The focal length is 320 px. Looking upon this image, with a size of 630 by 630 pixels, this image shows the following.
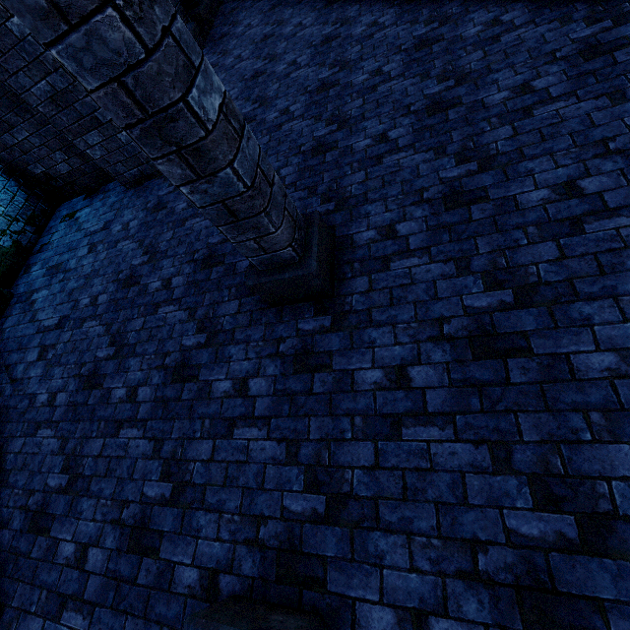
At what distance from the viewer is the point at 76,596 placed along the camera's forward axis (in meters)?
2.77

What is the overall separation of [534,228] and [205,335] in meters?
3.34

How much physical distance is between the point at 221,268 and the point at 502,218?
308 centimetres

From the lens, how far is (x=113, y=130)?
511 centimetres

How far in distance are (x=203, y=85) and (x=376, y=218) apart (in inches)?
80.6

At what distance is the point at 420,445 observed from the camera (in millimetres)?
2232

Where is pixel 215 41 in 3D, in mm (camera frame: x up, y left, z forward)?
(7087, 2592, 8172)

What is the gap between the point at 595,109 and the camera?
288 cm

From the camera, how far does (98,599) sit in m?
2.67

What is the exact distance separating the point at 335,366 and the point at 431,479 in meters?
1.10

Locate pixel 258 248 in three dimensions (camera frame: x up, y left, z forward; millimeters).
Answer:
(554, 472, 2627)

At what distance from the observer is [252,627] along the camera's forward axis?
70.0 inches

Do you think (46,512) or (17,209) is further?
(17,209)

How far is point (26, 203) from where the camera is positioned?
6742mm

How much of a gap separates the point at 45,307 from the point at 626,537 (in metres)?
7.42

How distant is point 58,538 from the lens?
312 centimetres

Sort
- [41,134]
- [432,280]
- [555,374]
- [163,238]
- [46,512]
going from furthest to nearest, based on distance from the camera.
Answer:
1. [41,134]
2. [163,238]
3. [46,512]
4. [432,280]
5. [555,374]

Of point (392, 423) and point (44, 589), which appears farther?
point (44, 589)

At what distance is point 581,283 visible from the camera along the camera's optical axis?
2287 millimetres

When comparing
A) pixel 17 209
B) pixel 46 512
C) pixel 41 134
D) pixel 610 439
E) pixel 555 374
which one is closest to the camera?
pixel 610 439

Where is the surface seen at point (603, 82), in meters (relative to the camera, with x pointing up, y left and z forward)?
(2.19, -2.72, 2.97)

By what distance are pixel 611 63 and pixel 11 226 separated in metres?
9.71

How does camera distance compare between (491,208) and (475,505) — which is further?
(491,208)
